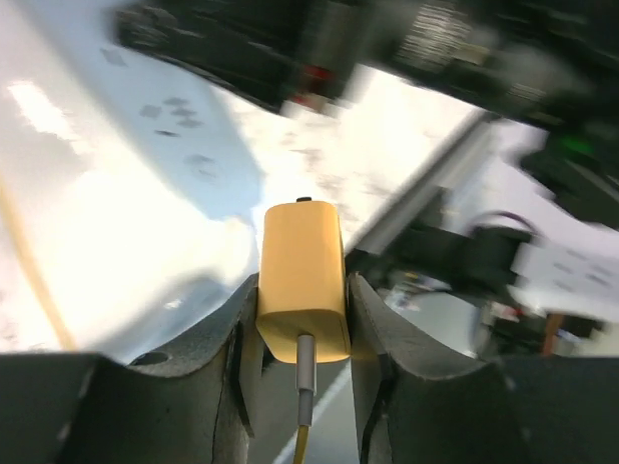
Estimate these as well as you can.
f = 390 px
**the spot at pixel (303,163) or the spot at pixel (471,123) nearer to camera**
the spot at pixel (303,163)

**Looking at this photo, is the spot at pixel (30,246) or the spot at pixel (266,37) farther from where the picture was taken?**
the spot at pixel (30,246)

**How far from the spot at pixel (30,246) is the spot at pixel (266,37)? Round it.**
15 centimetres

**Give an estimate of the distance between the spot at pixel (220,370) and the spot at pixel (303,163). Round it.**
27 centimetres

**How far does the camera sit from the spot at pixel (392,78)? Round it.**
39 centimetres

